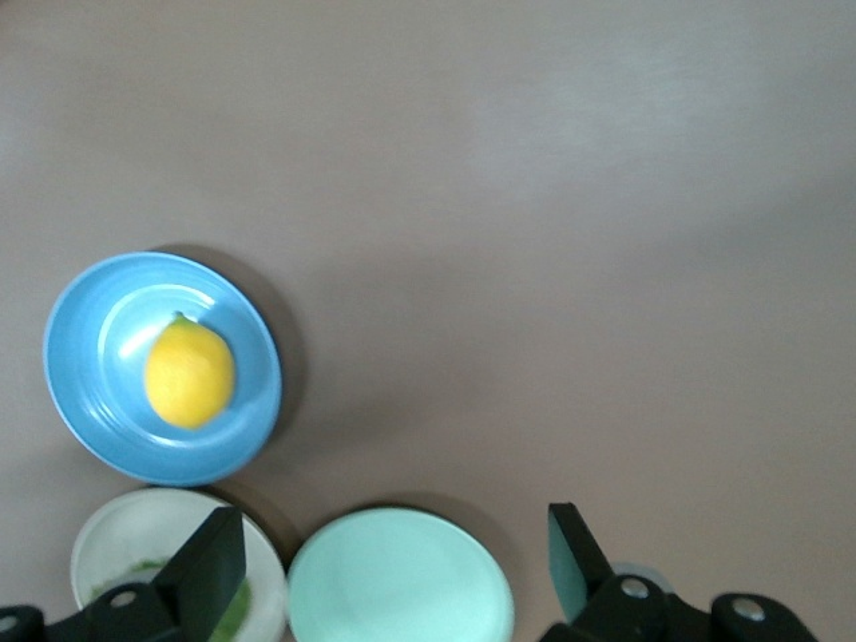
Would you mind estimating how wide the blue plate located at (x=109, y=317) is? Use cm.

Around 19.1 centimetres across.

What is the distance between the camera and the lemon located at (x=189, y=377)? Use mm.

The camera is 377 millimetres from the lemon located at (x=189, y=377).

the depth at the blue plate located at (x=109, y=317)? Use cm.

I'd say 41.8 centimetres.

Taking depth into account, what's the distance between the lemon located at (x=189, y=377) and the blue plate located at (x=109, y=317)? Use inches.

Straight line: 4.1 inches.

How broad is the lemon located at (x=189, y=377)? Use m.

It measures about 0.066 metres.

